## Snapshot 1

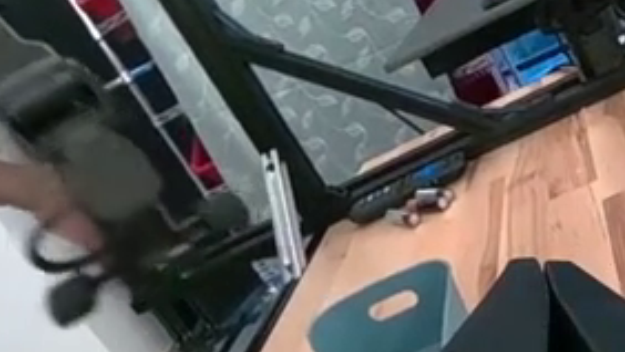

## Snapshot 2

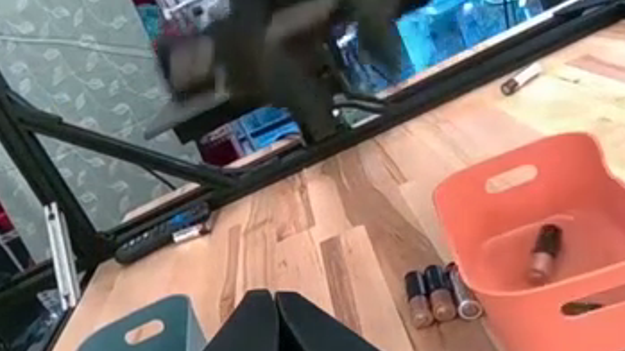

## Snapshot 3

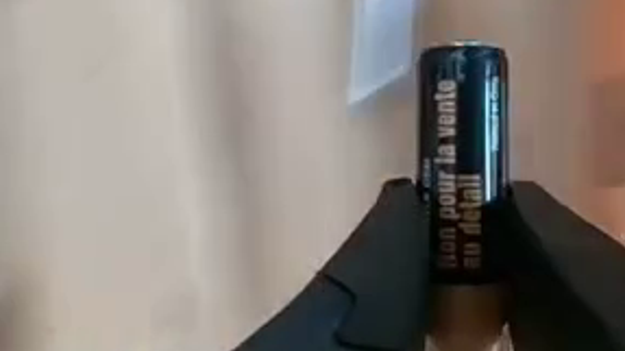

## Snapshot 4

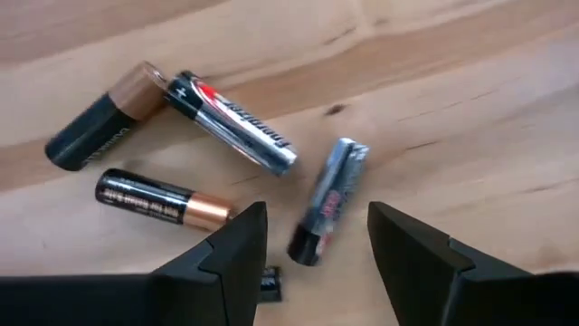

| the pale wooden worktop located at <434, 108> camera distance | 0.4 feet |
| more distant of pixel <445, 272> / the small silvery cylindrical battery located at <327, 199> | the small silvery cylindrical battery located at <327, 199> |
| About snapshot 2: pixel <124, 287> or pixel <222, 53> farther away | pixel <124, 287> |
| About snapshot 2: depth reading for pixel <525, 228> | 1.4 feet |
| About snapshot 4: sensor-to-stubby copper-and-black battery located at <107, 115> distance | 0.3 feet |
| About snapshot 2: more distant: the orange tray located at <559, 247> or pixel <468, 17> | pixel <468, 17> |
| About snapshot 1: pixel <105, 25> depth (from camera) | 9.1 feet |
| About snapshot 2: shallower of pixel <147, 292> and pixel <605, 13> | pixel <147, 292> |
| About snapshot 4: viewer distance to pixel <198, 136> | 0.4 feet |
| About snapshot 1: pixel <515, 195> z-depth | 2.0 feet |
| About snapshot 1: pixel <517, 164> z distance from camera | 2.2 feet |
